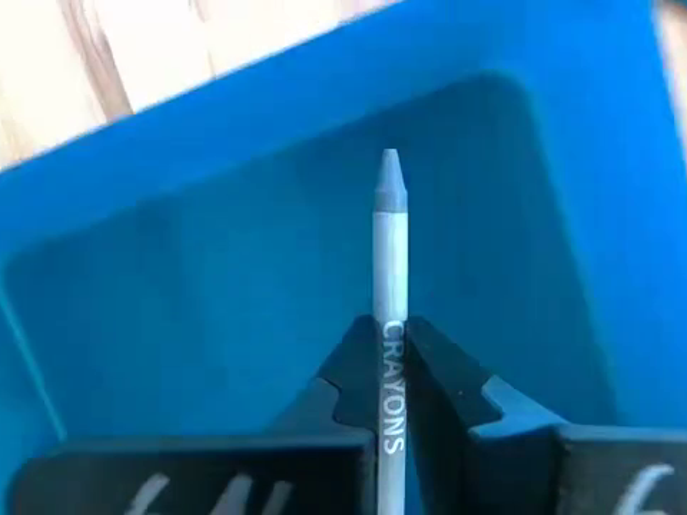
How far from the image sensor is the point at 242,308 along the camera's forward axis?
0.625 feet

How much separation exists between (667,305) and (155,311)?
7.81 inches

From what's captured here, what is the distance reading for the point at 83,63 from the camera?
0.186 meters

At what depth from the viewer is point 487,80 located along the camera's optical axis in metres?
0.161

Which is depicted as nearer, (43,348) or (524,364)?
(524,364)

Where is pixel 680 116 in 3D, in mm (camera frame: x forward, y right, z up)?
(153, 114, 48)

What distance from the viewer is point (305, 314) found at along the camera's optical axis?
0.186m

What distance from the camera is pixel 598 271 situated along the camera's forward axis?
0.540 feet

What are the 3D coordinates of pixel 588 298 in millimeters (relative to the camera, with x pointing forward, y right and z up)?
(167, 89, -15)

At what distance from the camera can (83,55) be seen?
0.185 m

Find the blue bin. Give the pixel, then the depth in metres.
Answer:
(171, 286), 0.194 metres

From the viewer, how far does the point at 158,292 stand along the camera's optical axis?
196 millimetres

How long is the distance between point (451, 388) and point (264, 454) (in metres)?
0.043

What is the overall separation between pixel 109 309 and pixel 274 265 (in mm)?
77

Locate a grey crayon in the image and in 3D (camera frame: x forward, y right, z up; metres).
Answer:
(388,272), at (0.099, 0.010, -0.003)

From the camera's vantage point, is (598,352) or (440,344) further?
(598,352)

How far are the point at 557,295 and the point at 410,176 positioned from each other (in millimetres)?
69

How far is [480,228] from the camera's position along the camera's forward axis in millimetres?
169

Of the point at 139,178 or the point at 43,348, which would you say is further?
the point at 43,348
